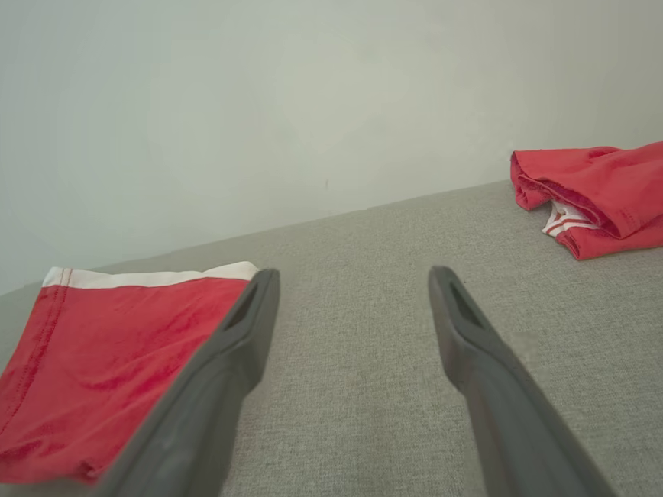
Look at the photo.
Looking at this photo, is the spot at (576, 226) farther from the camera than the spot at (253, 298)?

yes

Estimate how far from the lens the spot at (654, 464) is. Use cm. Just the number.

13.9

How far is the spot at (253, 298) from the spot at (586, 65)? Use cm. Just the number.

64.0

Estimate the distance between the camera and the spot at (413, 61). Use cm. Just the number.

55.8

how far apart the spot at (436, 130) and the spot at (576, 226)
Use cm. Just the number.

36.5

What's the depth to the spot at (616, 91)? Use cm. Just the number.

52.8

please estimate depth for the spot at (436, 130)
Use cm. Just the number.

59.3

